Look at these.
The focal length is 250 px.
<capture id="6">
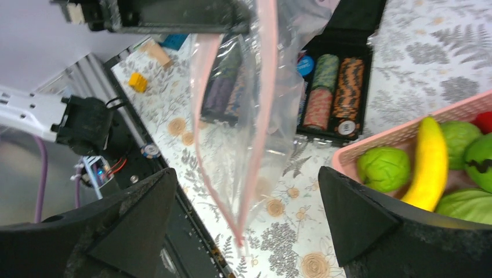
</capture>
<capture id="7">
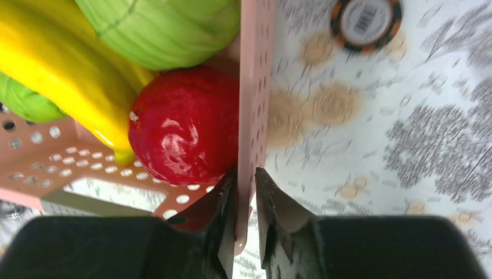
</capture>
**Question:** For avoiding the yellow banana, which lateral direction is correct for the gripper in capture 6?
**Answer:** Left

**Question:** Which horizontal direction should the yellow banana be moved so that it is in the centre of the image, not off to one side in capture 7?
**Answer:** Right

